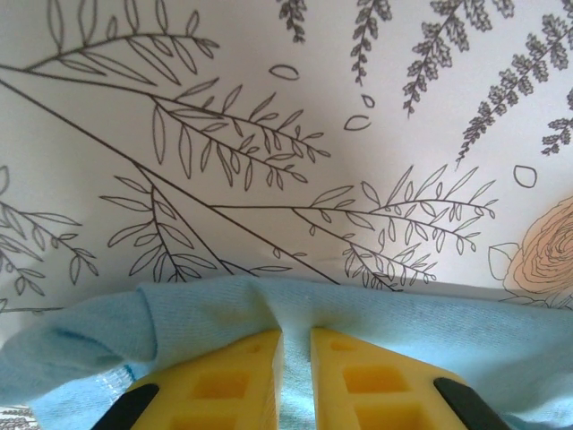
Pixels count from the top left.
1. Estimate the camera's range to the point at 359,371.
7.0cm
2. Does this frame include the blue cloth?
yes
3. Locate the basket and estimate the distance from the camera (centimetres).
no basket in this image
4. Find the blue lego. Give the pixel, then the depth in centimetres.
not in the image
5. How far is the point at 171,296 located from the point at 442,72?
6.9cm
